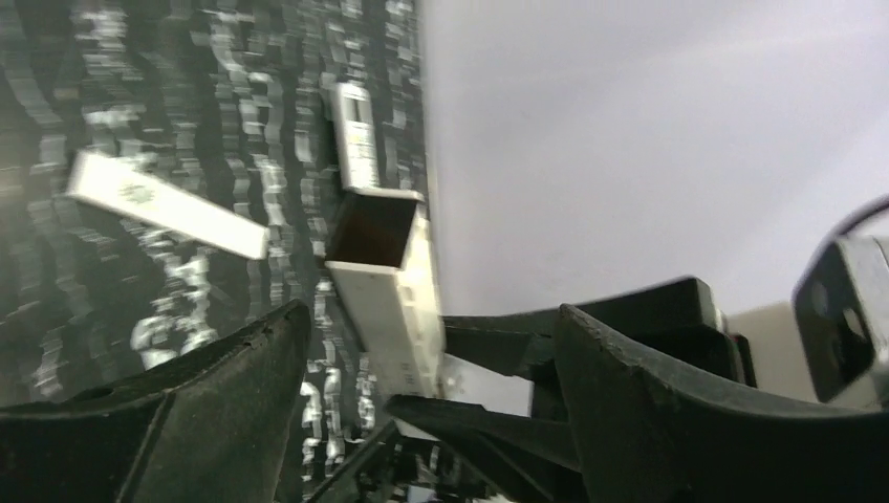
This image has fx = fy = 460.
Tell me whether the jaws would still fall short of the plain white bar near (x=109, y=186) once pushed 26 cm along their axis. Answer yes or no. no
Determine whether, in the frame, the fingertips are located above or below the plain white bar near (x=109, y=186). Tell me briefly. The fingertips appear below the plain white bar near (x=109, y=186) in the frame.
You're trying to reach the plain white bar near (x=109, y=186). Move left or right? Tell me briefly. Compared with the jaws, the plain white bar near (x=109, y=186) is off to the left.
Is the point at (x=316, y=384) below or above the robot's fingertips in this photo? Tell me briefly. The point at (x=316, y=384) appears below the robot's fingertips in the photo.
